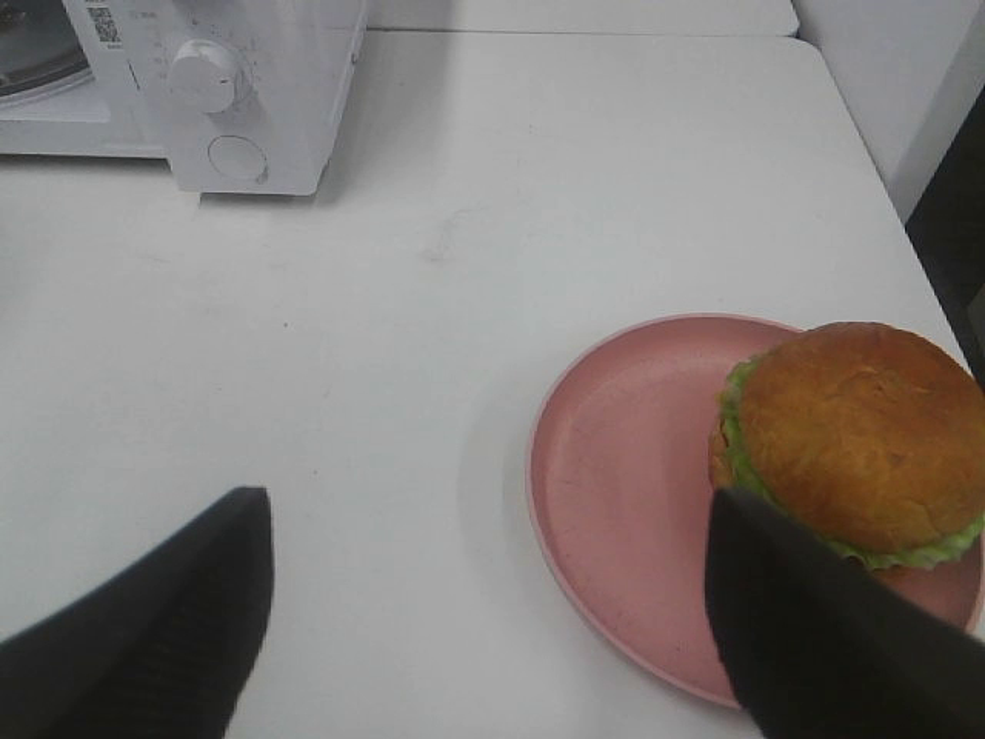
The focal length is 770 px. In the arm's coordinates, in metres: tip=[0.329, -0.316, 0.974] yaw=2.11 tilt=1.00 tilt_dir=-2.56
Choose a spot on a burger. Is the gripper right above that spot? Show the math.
Burger: pixel (853, 431)
Spot straight below the gripper: below the picture
Error right in the picture ~ 0.127 m
Error up in the picture ~ 0.091 m
Picture right, in the arm's axes = (cos(yaw), sin(yaw)) = (cos(2.11), sin(2.11)) = (-0.513, 0.858)
Picture up, in the arm's axes = (-sin(yaw), cos(yaw)) = (-0.858, -0.513)
Move = error right * picture right + error up * picture up = 0.127 * (-0.513, 0.858) + 0.091 * (-0.858, -0.513) = (-0.143, 0.062) m
Target = tip + move = (0.329, -0.316) + (-0.143, 0.062) = (0.186, -0.254) m
Length of the move = sqrt((-0.143)**2 + 0.062**2) = 0.156 m
Lined up (within 0.02 m)? 0.156 >= 0.02, so no
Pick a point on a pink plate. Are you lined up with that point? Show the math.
Pink plate: pixel (617, 478)
Spot straight below the gripper: below the picture
Error right in the picture ~ 0.056 m
Error up in the picture ~ 0.124 m
Picture right, in the arm's axes = (cos(yaw), sin(yaw)) = (cos(2.11), sin(2.11)) = (-0.513, 0.858)
Picture up, in the arm's axes = (-sin(yaw), cos(yaw)) = (-0.858, -0.513)
Move = error right * picture right + error up * picture up = 0.056 * (-0.513, 0.858) + 0.124 * (-0.858, -0.513) = (-0.135, -0.016) m
Target = tip + move = (0.329, -0.316) + (-0.135, -0.016) = (0.194, -0.332) m
Length of the move = sqrt((-0.135)**2 + (-0.016)**2) = 0.136 m
Lined up (within 0.02 m)? 0.136 >= 0.02, so no
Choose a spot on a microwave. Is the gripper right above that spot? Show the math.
Microwave: pixel (233, 93)
Spot straight below the gripper: below the picture
Error right in the picture ~ -0.150 m
Error up in the picture ~ 0.328 m
Picture right, in the arm's axes = (cos(yaw), sin(yaw)) = (cos(2.11), sin(2.11)) = (-0.513, 0.858)
Picture up, in the arm's axes = (-sin(yaw), cos(yaw)) = (-0.858, -0.513)
Move = error right * picture right + error up * picture up = -0.150 * (-0.513, 0.858) + 0.328 * (-0.858, -0.513) = (-0.204, -0.297) m
Target = tip + move = (0.329, -0.316) + (-0.204, -0.297) = (0.125, -0.613) m
Length of the move = sqrt((-0.204)**2 + (-0.297)**2) = 0.360 m
Lined up (within 0.02 m)? 0.360 >= 0.02, so no
